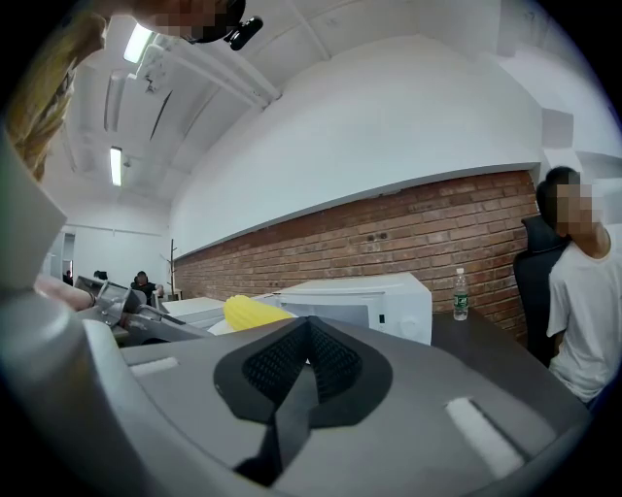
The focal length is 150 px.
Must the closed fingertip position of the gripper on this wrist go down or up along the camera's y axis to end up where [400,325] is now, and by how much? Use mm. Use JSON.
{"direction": "down", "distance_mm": 116}

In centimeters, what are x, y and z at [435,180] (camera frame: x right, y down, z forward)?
(62.9, -33.3, 57.6)

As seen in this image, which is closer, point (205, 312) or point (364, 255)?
point (205, 312)

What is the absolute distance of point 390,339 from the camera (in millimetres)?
71

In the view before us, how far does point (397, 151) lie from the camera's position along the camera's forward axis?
616mm

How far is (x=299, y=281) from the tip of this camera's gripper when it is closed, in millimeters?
929

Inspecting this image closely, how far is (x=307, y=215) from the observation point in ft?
3.291

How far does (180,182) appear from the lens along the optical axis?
2.522 m

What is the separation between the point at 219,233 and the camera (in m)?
1.375

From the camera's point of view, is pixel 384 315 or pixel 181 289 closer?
pixel 384 315

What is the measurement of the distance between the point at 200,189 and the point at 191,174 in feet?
3.042

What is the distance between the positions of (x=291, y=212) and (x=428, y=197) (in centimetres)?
80.2

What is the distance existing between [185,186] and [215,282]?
229.9 centimetres

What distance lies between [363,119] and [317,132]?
1.042 ft

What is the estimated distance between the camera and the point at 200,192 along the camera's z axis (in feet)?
5.845

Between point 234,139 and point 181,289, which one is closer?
point 234,139

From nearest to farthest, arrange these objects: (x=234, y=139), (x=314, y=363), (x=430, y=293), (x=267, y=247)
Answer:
1. (x=314, y=363)
2. (x=430, y=293)
3. (x=267, y=247)
4. (x=234, y=139)

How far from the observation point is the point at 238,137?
138.0 cm

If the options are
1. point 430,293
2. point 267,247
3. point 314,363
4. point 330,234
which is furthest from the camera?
point 267,247

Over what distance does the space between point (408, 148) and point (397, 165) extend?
12.2 cm

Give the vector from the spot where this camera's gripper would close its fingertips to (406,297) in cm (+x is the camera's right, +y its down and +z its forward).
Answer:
(19.9, 5.2, 15.2)

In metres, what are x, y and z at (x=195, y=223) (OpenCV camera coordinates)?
(-1.658, -0.314, 1.771)

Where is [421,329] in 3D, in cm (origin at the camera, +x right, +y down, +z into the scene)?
(22.5, 17.3, 23.6)

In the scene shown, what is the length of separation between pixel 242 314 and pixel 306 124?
1222 millimetres

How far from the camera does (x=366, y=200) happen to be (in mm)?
808

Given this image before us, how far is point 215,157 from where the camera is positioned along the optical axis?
1.652 m

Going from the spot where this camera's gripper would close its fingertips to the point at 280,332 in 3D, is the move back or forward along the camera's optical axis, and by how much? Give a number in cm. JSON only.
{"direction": "back", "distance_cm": 2.2}
